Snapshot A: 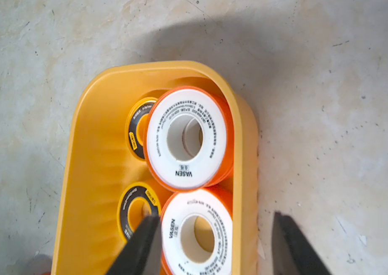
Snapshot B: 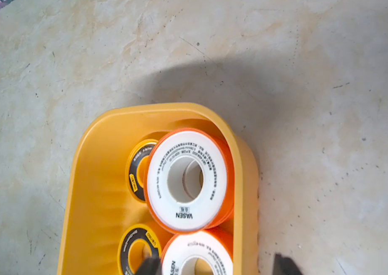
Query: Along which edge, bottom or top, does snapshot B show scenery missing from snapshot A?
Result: Top.
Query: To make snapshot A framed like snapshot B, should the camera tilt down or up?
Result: Up.
